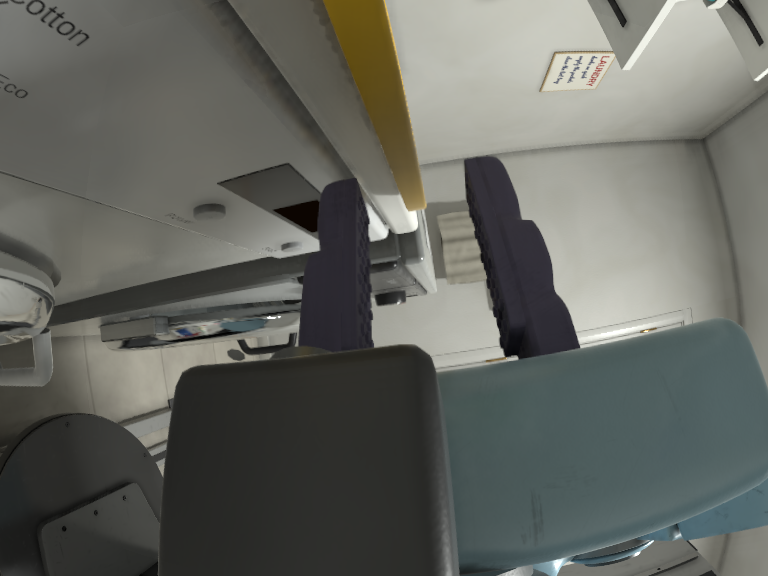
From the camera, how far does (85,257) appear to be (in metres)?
0.207

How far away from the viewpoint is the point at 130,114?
0.262ft

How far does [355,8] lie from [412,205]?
0.115 metres

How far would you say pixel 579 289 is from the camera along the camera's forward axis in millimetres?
1510

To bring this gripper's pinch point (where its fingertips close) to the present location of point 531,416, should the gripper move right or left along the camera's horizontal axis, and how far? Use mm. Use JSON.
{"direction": "right", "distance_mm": 27}

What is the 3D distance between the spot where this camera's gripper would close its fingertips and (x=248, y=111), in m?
0.043

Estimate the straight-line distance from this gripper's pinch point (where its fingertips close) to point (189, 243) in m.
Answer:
0.169

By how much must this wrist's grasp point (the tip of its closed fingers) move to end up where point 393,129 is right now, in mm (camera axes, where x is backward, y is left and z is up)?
(26, -8, 11)

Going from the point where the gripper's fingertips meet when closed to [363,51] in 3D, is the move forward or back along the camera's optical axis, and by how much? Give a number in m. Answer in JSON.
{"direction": "back", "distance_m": 0.056}

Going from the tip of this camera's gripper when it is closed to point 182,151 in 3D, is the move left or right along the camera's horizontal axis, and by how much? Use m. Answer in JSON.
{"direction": "left", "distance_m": 0.059}

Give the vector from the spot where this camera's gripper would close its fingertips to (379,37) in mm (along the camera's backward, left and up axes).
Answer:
(59, -5, 14)

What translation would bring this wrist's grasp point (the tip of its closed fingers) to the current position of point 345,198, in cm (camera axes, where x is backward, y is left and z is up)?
(1.1, 0.5, -0.3)

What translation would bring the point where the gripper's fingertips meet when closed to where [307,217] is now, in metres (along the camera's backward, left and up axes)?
(-0.091, 0.036, 0.010)

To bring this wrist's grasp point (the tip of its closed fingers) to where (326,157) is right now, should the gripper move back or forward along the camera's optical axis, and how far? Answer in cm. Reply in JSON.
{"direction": "forward", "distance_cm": 2.6}

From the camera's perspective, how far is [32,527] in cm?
31.9

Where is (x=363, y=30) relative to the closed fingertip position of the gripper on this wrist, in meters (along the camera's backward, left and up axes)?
(0.061, -0.002, 0.014)

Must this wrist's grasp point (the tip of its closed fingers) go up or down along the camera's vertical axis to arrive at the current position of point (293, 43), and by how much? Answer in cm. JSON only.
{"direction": "up", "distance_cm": 2.7}

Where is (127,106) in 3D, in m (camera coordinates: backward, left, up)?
(-0.076, 0.066, 0.047)
